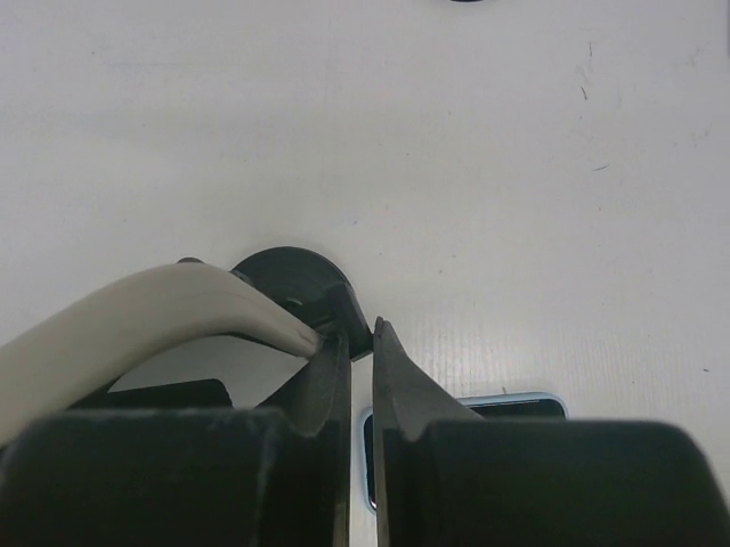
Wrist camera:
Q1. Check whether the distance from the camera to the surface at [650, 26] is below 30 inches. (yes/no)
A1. Yes

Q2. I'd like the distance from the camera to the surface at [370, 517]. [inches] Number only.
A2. 12.4

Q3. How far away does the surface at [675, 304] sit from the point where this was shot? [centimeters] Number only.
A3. 34.1

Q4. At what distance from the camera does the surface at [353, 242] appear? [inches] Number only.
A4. 13.9

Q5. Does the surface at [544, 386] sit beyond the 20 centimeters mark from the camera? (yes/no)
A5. Yes

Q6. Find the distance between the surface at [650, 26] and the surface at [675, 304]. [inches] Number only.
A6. 9.6

